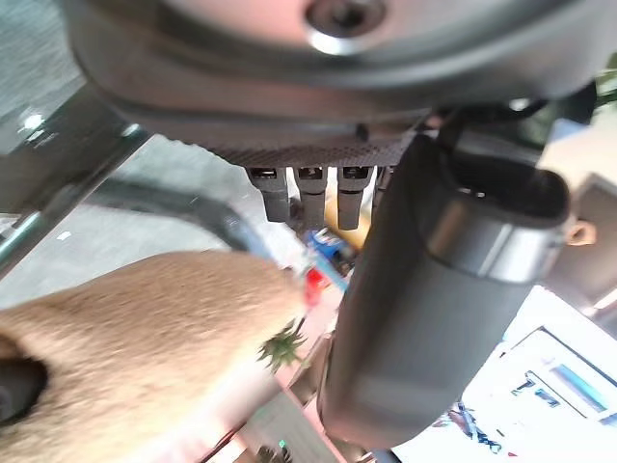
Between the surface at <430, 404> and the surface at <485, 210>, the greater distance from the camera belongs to the surface at <430, 404>.
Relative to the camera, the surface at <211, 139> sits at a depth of 0.06 m.
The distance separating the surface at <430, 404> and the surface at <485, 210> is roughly 0.05 m.
